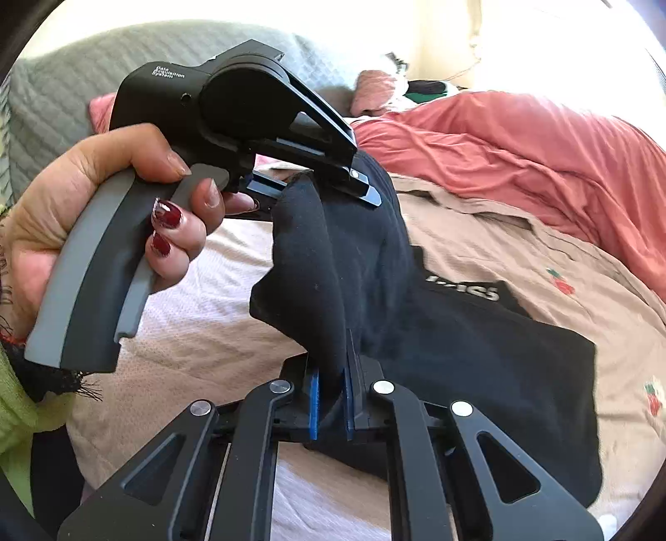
> How far away does the point at (383, 263) sit from the point where this was shot? Tell me briefly.
About 18.9 cm.
> How far away does the point at (239, 345) sit from the point where this was shot? Tell me briefly.
About 22.7 cm.
> How far away does the point at (286, 109) sit from the point where this was shot? Tell me briefly.
About 9.1 cm.
> How far away does the point at (198, 167) sit from the point where this was shot? Tell me briefly.
About 9.5 cm.
> How far away does the point at (433, 470) sit from the point where this was shot? Tell me briefly.
About 4.1 cm.
> How far away does the point at (207, 132) sit from the point where this was shot? Tell me briefly.
About 8.7 cm.
